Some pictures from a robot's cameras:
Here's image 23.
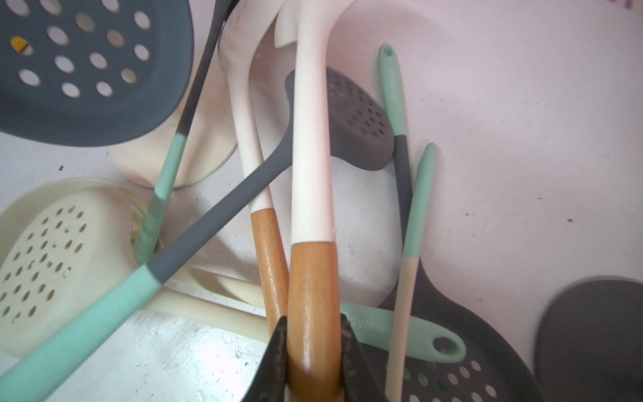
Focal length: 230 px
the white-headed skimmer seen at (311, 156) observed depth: 3.9 inches
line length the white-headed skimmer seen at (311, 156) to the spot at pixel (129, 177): 8.4 inches
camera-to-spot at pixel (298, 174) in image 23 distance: 3.9 inches
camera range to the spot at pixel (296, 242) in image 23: 3.6 inches
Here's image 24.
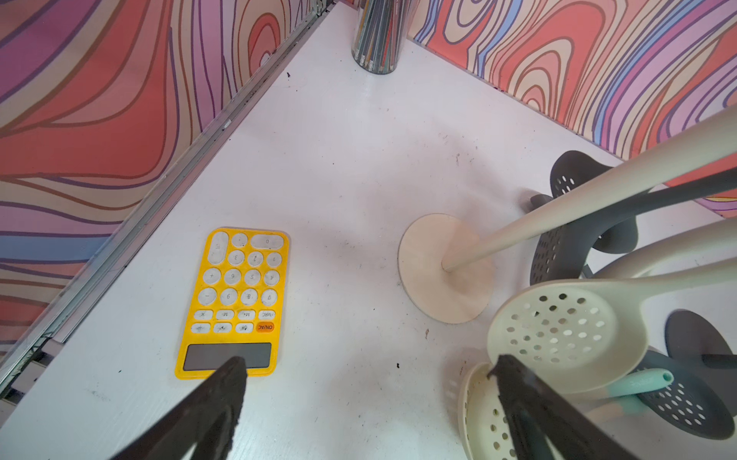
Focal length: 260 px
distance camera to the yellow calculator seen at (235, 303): 10.3 inches
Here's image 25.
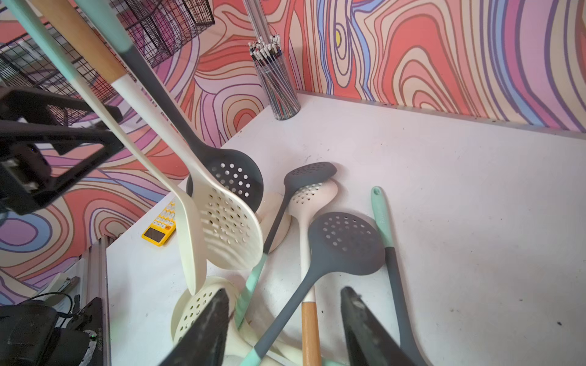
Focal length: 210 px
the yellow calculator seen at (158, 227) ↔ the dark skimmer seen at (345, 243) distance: 17.6 inches
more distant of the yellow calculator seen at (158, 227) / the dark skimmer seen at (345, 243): The yellow calculator
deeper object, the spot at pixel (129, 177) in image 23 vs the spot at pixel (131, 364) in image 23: The spot at pixel (129, 177) in image 23
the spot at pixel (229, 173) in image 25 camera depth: 11.7 inches
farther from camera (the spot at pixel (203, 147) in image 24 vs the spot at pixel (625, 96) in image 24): The spot at pixel (625, 96) in image 24
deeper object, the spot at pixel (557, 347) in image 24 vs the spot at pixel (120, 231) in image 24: The spot at pixel (120, 231) in image 24
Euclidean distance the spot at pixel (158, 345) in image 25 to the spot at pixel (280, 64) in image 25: 23.5 inches
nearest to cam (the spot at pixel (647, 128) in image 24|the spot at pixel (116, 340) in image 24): The spot at pixel (116, 340) in image 24
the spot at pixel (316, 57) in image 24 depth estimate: 16.5 inches
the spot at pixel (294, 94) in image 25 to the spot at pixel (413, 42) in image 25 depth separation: 7.6 inches
